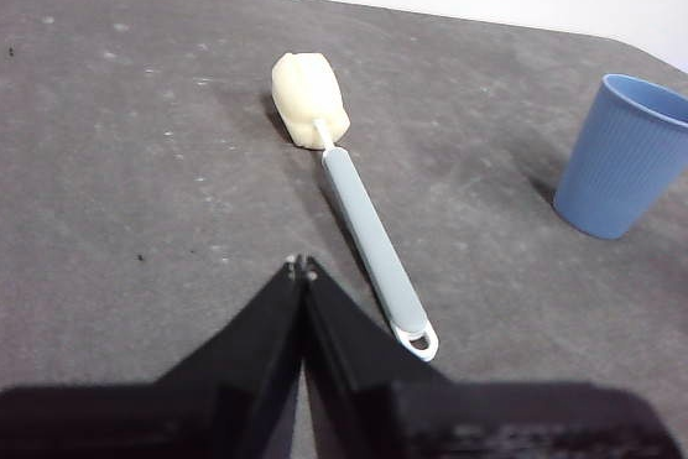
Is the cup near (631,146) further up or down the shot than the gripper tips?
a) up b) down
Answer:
a
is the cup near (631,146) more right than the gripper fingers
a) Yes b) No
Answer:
a
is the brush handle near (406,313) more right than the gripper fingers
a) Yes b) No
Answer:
a
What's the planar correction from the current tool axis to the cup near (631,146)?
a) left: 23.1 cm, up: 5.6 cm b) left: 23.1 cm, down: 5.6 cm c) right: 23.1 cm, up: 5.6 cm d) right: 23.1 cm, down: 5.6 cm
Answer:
d
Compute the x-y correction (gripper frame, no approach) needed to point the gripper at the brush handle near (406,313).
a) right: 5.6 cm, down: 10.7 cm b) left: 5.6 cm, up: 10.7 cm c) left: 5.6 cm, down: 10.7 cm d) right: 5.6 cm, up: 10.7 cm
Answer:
a
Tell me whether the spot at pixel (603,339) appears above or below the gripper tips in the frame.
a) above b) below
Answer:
b
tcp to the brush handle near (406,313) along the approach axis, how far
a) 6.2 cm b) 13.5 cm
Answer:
b
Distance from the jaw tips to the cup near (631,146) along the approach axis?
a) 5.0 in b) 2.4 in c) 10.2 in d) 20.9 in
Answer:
c
